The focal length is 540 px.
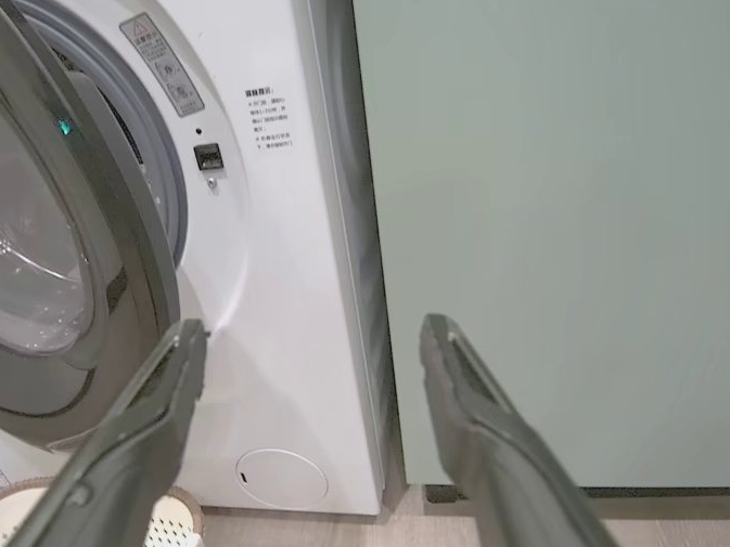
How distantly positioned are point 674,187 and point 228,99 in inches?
13.54

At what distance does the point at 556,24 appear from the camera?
1.188ft

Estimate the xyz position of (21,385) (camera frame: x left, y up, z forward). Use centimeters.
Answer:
(35.9, -11.9, 52.0)

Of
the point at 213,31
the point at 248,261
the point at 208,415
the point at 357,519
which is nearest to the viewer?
the point at 213,31

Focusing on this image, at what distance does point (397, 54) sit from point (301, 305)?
23.5cm

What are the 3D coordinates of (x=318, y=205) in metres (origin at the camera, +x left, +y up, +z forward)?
(0.039, 0.056, 0.434)

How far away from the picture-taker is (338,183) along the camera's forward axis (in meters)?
0.44

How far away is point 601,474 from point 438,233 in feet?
1.10

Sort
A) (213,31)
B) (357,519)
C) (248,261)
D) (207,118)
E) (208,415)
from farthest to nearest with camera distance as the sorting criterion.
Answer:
(357,519)
(208,415)
(248,261)
(207,118)
(213,31)

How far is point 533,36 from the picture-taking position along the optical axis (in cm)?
36.7

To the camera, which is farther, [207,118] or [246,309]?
[246,309]

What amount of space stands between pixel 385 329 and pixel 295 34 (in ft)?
1.04

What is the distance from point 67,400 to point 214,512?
29.5cm

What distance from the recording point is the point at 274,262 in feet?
1.53

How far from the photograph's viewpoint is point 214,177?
44.6cm

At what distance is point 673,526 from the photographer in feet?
2.10

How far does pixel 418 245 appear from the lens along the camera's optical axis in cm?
45.6

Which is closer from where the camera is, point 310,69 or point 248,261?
point 310,69

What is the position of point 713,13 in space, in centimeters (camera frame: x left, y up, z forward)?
(-22.7, 17.0, 35.5)

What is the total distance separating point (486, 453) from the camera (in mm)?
76

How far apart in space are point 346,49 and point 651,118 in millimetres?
224

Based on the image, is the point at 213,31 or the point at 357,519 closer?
the point at 213,31

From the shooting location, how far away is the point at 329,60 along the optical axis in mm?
387
